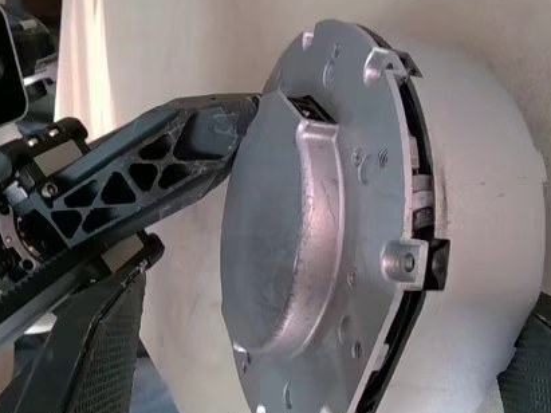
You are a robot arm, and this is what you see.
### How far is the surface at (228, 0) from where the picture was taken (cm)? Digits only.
22.6

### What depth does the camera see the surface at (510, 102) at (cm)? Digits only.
8.9

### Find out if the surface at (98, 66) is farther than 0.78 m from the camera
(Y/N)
N

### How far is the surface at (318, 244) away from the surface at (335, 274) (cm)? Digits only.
0.6

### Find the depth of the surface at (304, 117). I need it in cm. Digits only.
9.6

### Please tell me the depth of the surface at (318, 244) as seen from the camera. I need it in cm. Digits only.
9.0

